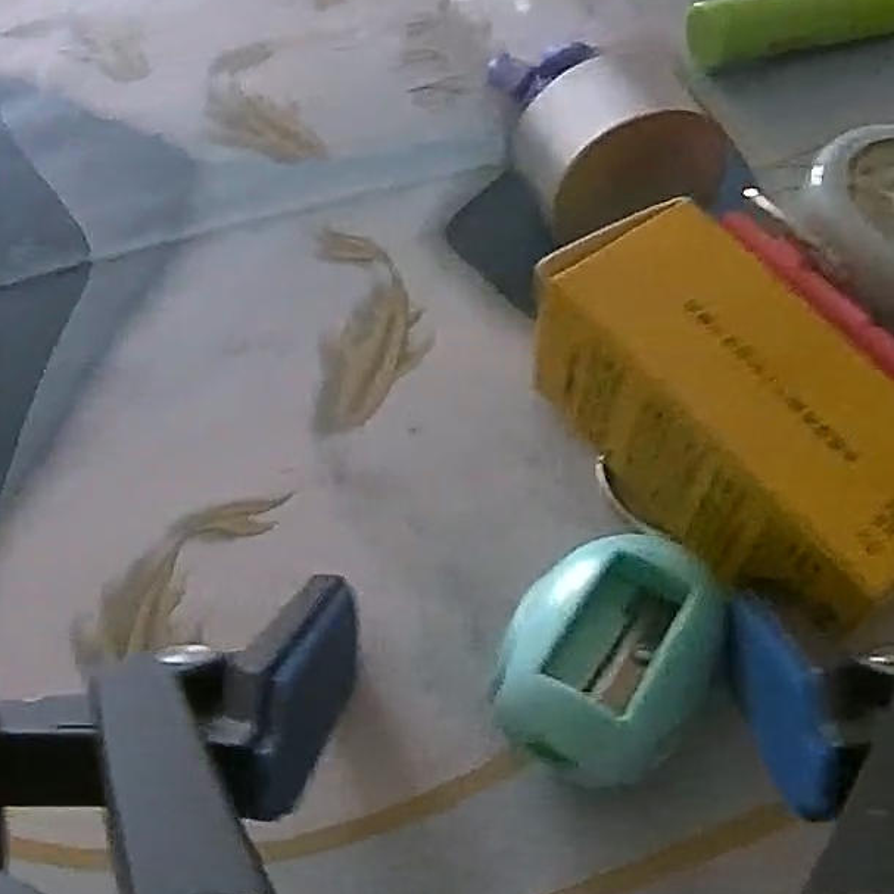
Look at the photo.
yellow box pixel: (745, 404)
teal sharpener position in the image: (609, 676)
